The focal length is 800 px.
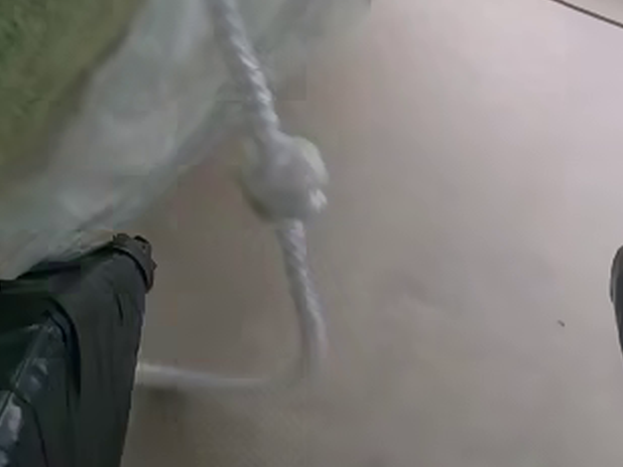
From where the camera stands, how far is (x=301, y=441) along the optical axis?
11.7cm

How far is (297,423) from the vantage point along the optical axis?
0.119 metres

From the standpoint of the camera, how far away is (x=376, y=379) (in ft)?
0.408

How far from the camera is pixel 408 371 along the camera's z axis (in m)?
0.126

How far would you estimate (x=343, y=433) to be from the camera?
119 mm

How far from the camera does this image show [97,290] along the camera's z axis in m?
0.080

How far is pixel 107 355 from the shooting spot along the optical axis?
82 millimetres

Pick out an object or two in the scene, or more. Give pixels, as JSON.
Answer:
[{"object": "knotted white cord", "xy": [267, 147]}]

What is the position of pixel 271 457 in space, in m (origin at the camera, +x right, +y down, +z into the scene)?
(-0.006, 0.032, 0.115)

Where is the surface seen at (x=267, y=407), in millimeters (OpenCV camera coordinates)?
(-7, 26, 120)

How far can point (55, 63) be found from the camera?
0.252 feet
